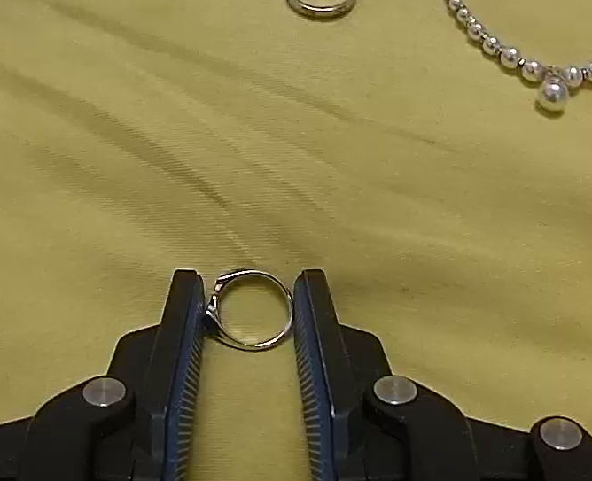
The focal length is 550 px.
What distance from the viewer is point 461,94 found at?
4.86 inches

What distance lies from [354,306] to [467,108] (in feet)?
0.176

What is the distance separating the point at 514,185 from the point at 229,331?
6.8 cm

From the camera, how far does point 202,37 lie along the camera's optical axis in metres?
0.143

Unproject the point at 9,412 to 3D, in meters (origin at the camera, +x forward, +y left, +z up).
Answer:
(0.109, 0.064, -0.042)

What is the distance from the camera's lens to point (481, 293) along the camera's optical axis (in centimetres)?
10.5

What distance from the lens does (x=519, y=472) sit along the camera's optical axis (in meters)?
0.070

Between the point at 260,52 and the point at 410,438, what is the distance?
104mm

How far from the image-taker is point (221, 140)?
12.9 centimetres

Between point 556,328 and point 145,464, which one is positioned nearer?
point 145,464

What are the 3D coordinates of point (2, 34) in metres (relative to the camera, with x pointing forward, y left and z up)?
(0.159, 0.102, 0.069)

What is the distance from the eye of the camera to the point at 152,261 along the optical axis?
119mm

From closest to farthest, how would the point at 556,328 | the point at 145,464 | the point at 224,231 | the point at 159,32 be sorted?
1. the point at 145,464
2. the point at 556,328
3. the point at 224,231
4. the point at 159,32

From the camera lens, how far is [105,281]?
0.119m

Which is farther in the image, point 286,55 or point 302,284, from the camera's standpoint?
point 286,55

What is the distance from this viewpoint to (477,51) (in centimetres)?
12.8

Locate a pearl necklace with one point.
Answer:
[547,66]

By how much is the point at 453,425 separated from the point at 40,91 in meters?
0.140
